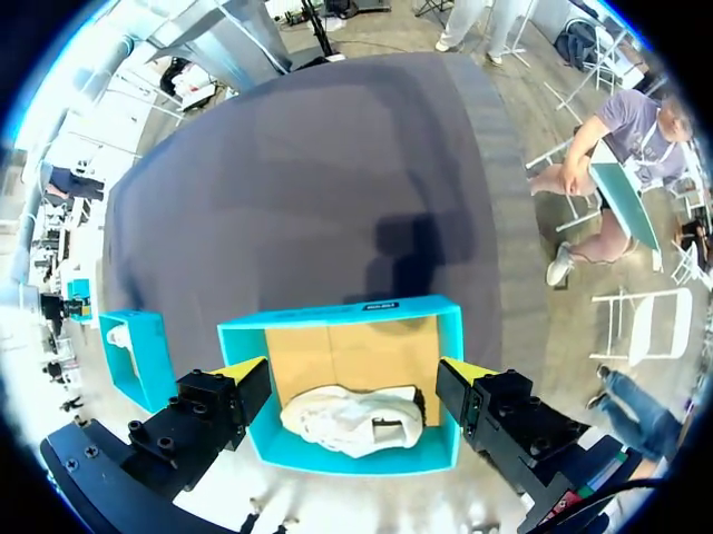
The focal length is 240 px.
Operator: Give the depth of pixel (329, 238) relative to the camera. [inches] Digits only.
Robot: 17.7
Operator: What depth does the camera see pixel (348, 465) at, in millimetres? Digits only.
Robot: 323
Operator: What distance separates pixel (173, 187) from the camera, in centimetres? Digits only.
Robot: 53.8
